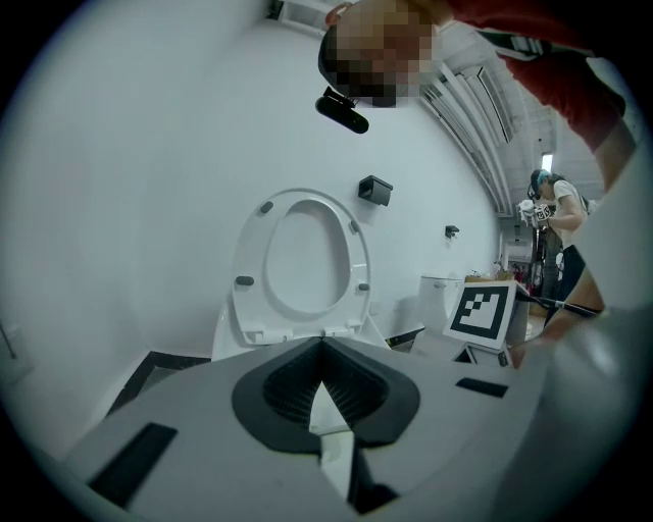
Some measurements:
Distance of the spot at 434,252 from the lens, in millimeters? It's about 1219 mm away.
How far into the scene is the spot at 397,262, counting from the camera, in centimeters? 100.2 cm, roughly.
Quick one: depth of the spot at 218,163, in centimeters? About 51.6 cm from the camera.
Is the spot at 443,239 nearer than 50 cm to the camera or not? No
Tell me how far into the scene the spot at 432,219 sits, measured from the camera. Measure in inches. Its depth is about 46.3 in.
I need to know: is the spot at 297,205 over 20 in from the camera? No
